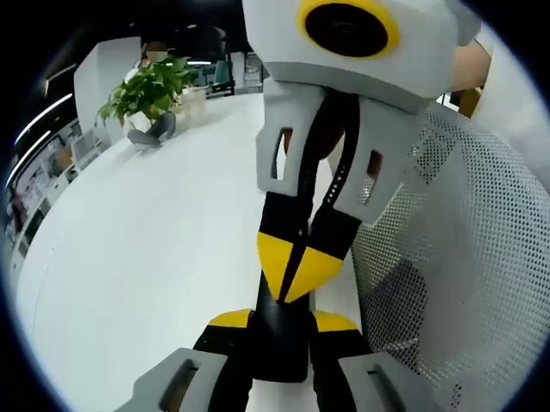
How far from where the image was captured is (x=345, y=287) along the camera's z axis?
14.3 centimetres

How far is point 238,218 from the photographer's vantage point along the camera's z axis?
0.653 feet

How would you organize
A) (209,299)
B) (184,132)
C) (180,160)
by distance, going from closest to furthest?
(209,299)
(180,160)
(184,132)

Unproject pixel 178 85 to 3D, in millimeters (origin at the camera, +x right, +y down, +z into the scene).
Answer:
(-341, -437, 379)

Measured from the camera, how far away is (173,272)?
14.8cm

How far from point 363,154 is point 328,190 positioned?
2.6 centimetres

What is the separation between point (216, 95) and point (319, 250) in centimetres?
260.9

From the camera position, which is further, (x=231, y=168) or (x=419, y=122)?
(x=231, y=168)

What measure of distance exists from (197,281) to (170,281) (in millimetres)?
30

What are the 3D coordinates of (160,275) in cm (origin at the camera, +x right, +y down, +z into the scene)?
(-12.4, 5.3, 14.5)

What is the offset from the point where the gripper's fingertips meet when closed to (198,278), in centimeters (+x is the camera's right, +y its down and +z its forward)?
(-7.7, 0.1, 2.2)

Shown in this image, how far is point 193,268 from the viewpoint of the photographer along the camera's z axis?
0.503 feet

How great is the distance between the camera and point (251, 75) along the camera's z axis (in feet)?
13.879

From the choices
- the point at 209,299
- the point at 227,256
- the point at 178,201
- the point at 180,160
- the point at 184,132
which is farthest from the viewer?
the point at 184,132

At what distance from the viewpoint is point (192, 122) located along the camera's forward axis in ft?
1.584

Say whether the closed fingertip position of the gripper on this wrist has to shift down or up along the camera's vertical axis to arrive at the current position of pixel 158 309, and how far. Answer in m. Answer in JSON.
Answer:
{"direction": "down", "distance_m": 0.028}

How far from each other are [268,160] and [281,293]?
0.083 metres

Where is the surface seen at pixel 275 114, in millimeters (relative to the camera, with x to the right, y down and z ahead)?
(-5, -54, 80)

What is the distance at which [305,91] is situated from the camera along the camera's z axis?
0.070m

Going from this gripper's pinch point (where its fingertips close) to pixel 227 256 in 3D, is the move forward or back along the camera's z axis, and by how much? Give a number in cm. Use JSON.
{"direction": "forward", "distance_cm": 4.0}

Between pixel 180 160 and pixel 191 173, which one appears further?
pixel 180 160

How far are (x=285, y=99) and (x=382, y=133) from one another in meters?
0.049

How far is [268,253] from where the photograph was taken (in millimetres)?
104

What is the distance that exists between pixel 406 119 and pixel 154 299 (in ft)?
0.738

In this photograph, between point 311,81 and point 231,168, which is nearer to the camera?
point 311,81

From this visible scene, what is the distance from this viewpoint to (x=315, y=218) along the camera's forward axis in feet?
0.314

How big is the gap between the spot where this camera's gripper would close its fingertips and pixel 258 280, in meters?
0.032
